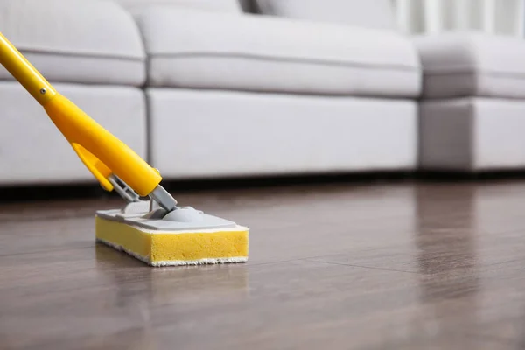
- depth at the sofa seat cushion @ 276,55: 2.97 m
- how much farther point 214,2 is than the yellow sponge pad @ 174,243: 2.12 m
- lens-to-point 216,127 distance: 2.83 m
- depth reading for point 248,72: 2.90 m
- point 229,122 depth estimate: 2.86 m
